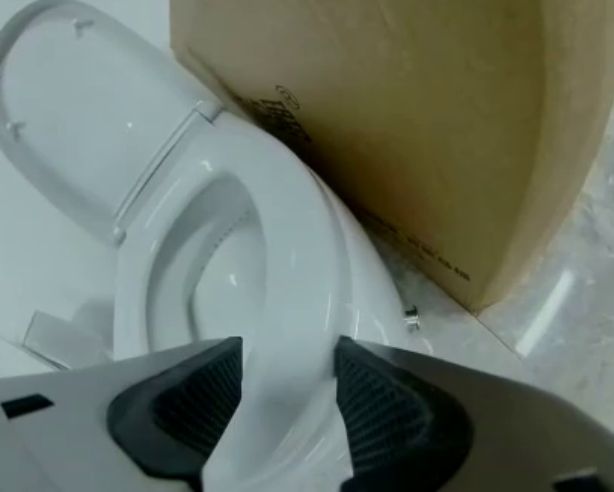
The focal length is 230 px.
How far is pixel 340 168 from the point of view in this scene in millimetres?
316

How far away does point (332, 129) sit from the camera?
0.723 feet

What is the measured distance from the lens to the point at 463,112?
0.094 m

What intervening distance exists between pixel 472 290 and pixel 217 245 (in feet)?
1.525

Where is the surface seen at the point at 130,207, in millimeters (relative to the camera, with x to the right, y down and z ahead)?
(-381, -78, 404)

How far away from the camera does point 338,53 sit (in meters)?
0.114

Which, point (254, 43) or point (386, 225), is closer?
point (254, 43)

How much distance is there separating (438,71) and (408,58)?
0.053ft

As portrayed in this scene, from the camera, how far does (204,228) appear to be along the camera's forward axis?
1.327 feet

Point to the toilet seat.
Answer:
[284, 282]

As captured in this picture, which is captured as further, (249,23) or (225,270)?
(225,270)

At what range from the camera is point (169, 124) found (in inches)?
15.10

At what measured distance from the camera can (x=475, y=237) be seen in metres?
0.191

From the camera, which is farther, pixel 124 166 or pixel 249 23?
pixel 124 166

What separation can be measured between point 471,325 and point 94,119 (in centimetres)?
86.3

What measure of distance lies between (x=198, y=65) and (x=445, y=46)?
46.8 cm

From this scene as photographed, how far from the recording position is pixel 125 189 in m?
0.405

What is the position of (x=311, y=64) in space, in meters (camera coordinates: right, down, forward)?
(0.006, -0.137, 0.142)
